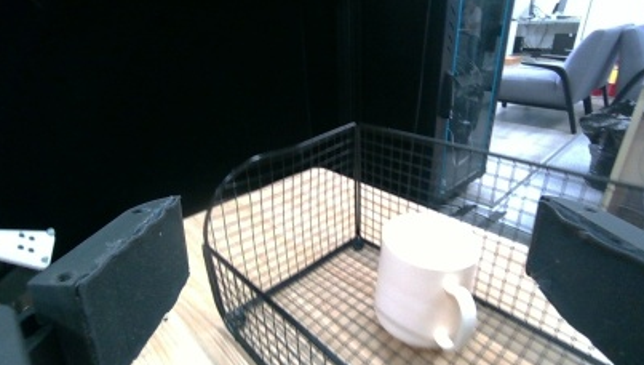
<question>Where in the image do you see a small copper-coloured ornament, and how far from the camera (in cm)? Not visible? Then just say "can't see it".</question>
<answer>can't see it</answer>
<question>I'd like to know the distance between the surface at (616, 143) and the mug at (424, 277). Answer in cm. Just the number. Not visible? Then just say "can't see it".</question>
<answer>209.7</answer>
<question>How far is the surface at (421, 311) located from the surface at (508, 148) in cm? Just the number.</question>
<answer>258.6</answer>
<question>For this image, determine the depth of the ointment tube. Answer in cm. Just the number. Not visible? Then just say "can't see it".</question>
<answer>can't see it</answer>
